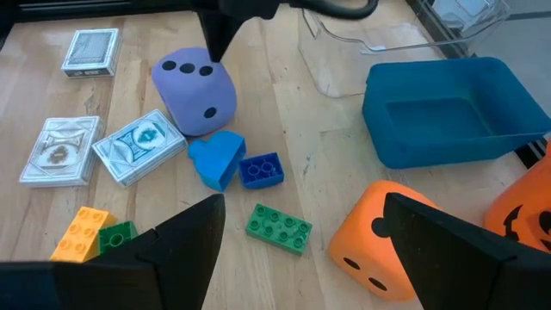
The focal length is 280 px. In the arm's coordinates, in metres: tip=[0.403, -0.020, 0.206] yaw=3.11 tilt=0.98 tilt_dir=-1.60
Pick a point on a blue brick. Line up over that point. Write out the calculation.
Blue brick: at (261, 169)
Going straight down, the gripper lands at: (288, 293)
Error right in the picture ~ -0.029 m
Error up in the picture ~ 0.125 m
Picture right, in the arm's axes = (cos(yaw), sin(yaw)) = (cos(3.11), sin(3.11)) = (-1.000, 0.032)
Picture up, in the arm's axes = (-sin(yaw), cos(yaw)) = (-0.032, -1.000)
Move = error right * picture right + error up * picture up = -0.029 * (-1.000, 0.032) + 0.125 * (-0.032, -1.000) = (0.025, -0.126) m
Goal = tip + move = (0.403, -0.020) + (0.025, -0.126) = (0.428, -0.146) m
Length of the move = sqrt(0.025**2 + (-0.126)**2) = 0.128 m
Already lined up (within 0.02 m)? 0.128 >= 0.02, so no
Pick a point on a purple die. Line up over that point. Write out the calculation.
Purple die: at (192, 81)
Going straight down, the gripper lands at: (288, 293)
Error right in the picture ~ -0.106 m
Error up in the picture ~ 0.201 m
Picture right, in the arm's axes = (cos(yaw), sin(yaw)) = (cos(3.11), sin(3.11)) = (-1.000, 0.032)
Picture up, in the arm's axes = (-sin(yaw), cos(yaw)) = (-0.032, -1.000)
Move = error right * picture right + error up * picture up = -0.106 * (-1.000, 0.032) + 0.201 * (-0.032, -1.000) = (0.100, -0.204) m
Goal = tip + move = (0.403, -0.020) + (0.100, -0.204) = (0.503, -0.224) m
Length of the move = sqrt(0.100**2 + (-0.204)**2) = 0.227 m
Already lined up (within 0.02 m)? 0.227 >= 0.02, so no
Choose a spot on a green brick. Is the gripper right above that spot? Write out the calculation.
Green brick: at (274, 227)
Going straight down, the gripper lands at: (288, 293)
Error right in the picture ~ -0.014 m
Error up in the picture ~ 0.059 m
Picture right, in the arm's axes = (cos(yaw), sin(yaw)) = (cos(3.11), sin(3.11)) = (-1.000, 0.032)
Picture up, in the arm's axes = (-sin(yaw), cos(yaw)) = (-0.032, -1.000)
Move = error right * picture right + error up * picture up = -0.014 * (-1.000, 0.032) + 0.059 * (-0.032, -1.000) = (0.012, -0.059) m
Goal = tip + move = (0.403, -0.020) + (0.012, -0.059) = (0.415, -0.079) m
Length of the move = sqrt(0.012**2 + (-0.059)**2) = 0.060 m
Lined up (within 0.02 m)? 0.060 >= 0.02, so no
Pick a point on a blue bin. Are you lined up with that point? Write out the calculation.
Blue bin: at (452, 112)
Going straight down, the gripper lands at: (288, 293)
Error right in the picture ~ 0.243 m
Error up in the picture ~ 0.236 m
Picture right, in the arm's axes = (cos(yaw), sin(yaw)) = (cos(3.11), sin(3.11)) = (-1.000, 0.032)
Picture up, in the arm's axes = (-sin(yaw), cos(yaw)) = (-0.032, -1.000)
Move = error right * picture right + error up * picture up = 0.243 * (-1.000, 0.032) + 0.236 * (-0.032, -1.000) = (-0.251, -0.228) m
Goal = tip + move = (0.403, -0.020) + (-0.251, -0.228) = (0.152, -0.248) m
Length of the move = sqrt((-0.251)**2 + (-0.228)**2) = 0.339 m
Lined up (within 0.02 m)? 0.339 >= 0.02, so no
